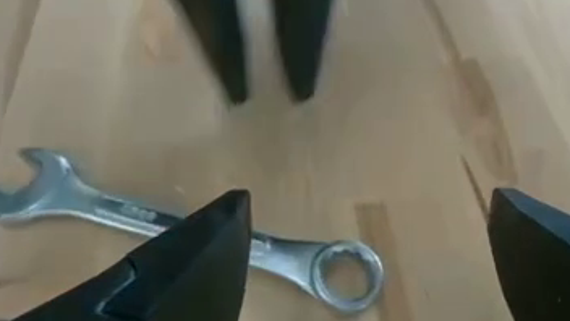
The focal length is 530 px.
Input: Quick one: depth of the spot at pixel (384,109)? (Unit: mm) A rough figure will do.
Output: about 211 mm
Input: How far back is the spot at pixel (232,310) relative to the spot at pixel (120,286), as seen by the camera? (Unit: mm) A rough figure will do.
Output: about 25 mm
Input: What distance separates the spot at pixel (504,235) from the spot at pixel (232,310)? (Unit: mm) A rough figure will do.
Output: about 51 mm
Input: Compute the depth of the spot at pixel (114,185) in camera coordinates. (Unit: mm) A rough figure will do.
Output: about 198 mm
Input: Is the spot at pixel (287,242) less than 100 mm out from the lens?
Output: nope
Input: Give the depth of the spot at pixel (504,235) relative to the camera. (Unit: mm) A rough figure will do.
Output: about 95 mm
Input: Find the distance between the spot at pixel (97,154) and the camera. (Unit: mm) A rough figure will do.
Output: about 206 mm
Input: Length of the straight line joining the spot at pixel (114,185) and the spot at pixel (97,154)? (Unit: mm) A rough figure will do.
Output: about 16 mm
